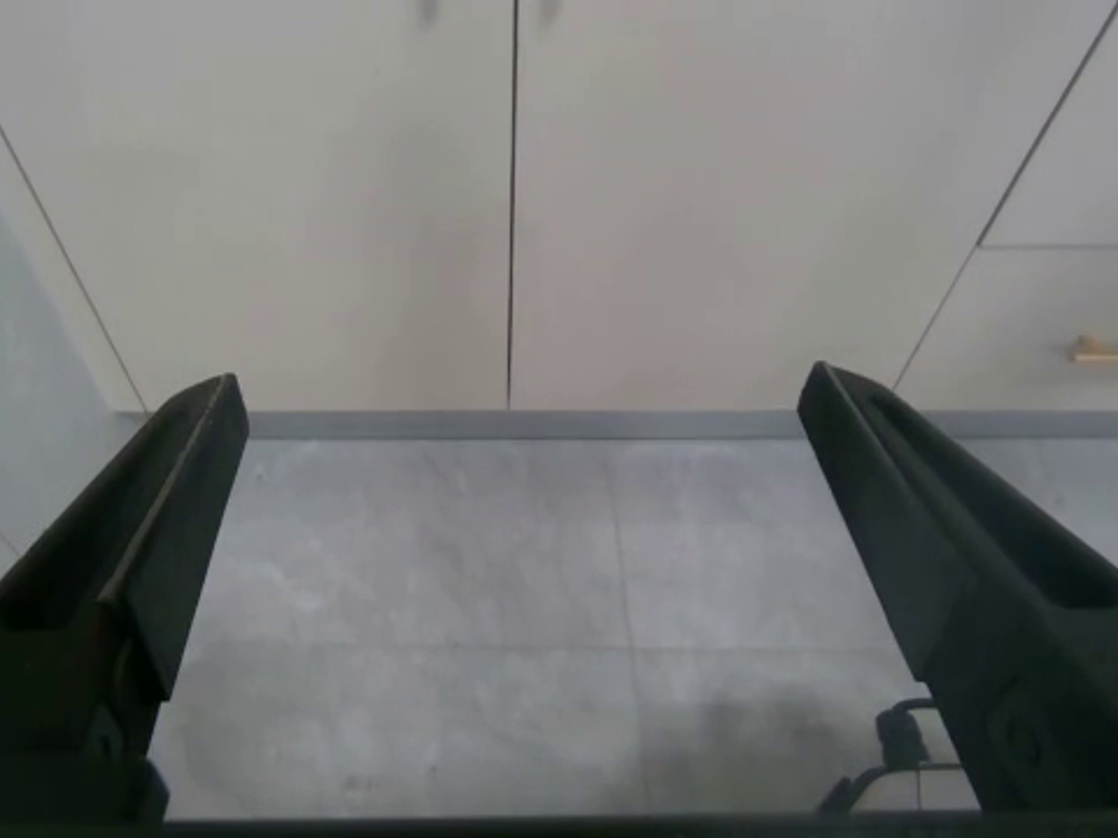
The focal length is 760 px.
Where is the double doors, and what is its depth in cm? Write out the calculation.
Pixel: (310, 189)
Edge pixels: (43, 204), (993, 204)
Apparent size = 993 − 43 = 950 px
Actual size ≈ 84.7 cm
Depth = focal length × actual size / apparent size = 760 × 84.7 / 950 = 67.8 cm
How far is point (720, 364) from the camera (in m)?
0.828
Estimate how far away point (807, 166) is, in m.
0.637
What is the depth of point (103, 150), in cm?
63.0
